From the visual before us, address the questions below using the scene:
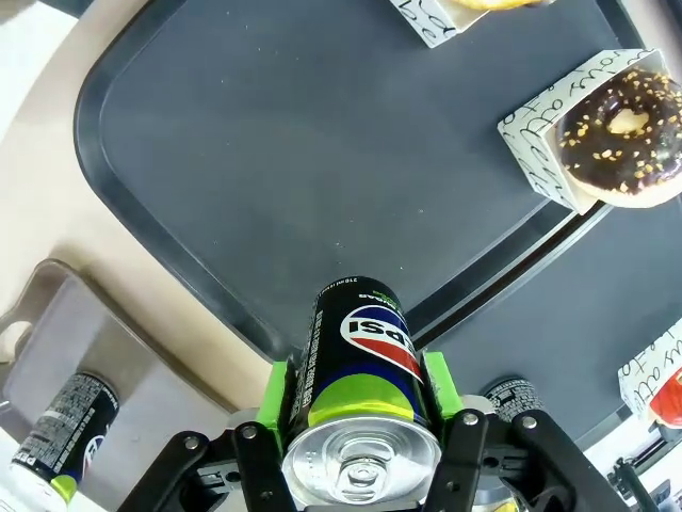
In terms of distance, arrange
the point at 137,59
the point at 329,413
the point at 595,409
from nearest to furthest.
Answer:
the point at 329,413
the point at 137,59
the point at 595,409

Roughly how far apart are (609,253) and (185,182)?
0.988ft

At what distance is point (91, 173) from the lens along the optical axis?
199 millimetres

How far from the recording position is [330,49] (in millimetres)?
185

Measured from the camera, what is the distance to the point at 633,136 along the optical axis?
0.467 ft

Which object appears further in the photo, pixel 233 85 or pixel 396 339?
pixel 233 85

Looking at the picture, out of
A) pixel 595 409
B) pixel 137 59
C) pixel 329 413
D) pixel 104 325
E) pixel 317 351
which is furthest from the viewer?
pixel 595 409

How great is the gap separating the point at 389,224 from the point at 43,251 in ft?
0.825

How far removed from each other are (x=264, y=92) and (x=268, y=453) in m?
0.181

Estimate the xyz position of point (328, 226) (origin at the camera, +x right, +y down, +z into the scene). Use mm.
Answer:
(-12, -29, 229)

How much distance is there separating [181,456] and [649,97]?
248mm

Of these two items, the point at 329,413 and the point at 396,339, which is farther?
the point at 396,339

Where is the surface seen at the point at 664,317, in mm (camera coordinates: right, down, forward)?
(307, 40, 284)

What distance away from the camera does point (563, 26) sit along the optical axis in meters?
0.179

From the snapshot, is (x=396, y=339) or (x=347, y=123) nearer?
(x=396, y=339)

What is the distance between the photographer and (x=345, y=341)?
13.0 cm

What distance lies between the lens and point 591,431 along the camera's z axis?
1.126ft

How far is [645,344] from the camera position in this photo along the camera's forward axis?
0.295m

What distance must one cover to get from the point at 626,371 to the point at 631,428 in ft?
1.656

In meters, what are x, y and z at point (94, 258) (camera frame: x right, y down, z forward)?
(-0.177, -0.012, 0.228)

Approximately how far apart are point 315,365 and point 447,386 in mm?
44

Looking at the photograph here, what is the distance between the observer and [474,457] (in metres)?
0.083

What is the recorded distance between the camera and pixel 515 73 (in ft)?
0.633
